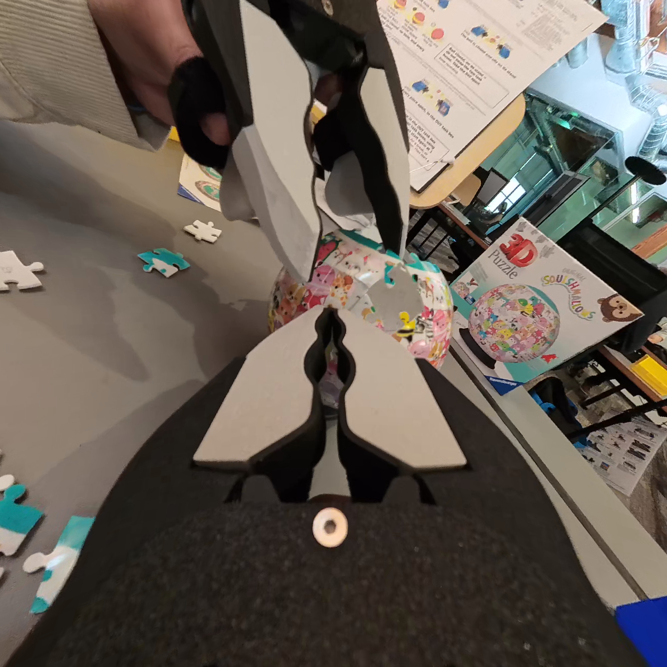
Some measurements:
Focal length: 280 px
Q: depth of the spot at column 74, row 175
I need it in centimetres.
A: 24.2cm
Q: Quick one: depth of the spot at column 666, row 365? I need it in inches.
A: 99.9in
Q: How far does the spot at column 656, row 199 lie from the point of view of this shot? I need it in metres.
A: 4.448m
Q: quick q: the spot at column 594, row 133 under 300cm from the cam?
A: no
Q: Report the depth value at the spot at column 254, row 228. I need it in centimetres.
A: 35.5cm
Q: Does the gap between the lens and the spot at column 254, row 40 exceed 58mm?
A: yes
